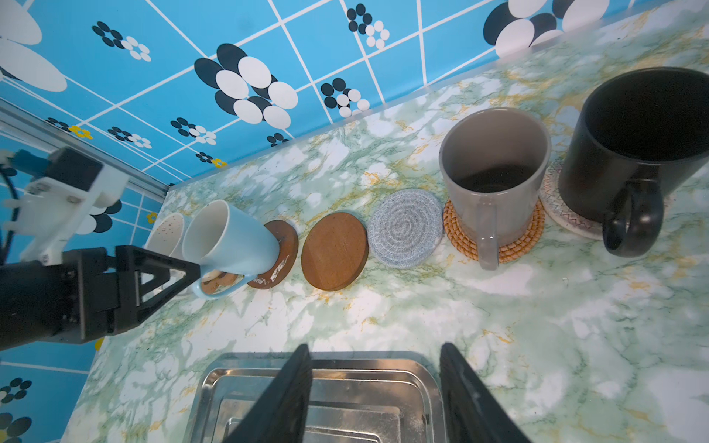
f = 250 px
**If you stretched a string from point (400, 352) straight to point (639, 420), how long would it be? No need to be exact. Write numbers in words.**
nineteen centimetres

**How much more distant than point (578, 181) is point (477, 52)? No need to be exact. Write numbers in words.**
nineteen centimetres

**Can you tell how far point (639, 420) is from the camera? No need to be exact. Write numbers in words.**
nineteen centimetres

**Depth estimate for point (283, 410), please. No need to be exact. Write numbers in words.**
seven centimetres

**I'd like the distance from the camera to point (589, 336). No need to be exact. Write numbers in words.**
twenty-two centimetres

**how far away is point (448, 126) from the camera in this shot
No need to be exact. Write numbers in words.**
thirty-eight centimetres

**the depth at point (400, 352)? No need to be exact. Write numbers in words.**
twenty-seven centimetres

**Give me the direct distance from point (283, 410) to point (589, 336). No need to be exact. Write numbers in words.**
twenty-seven centimetres

